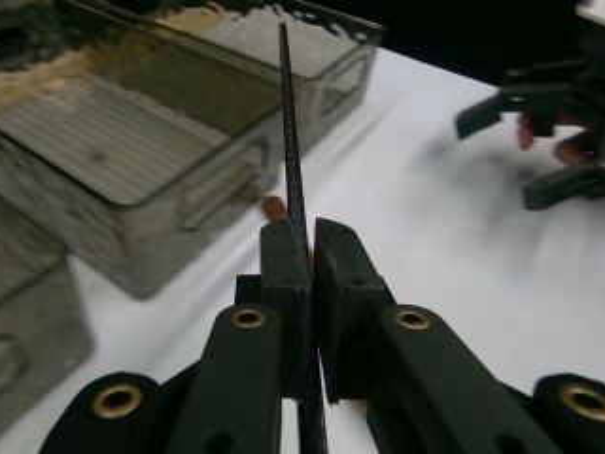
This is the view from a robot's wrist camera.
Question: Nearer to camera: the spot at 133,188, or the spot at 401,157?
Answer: The spot at 133,188

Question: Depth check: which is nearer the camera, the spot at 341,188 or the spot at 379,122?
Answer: The spot at 341,188

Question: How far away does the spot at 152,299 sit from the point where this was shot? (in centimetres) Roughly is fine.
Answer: 24 centimeters

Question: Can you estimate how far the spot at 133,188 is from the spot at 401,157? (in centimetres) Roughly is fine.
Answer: 23 centimeters

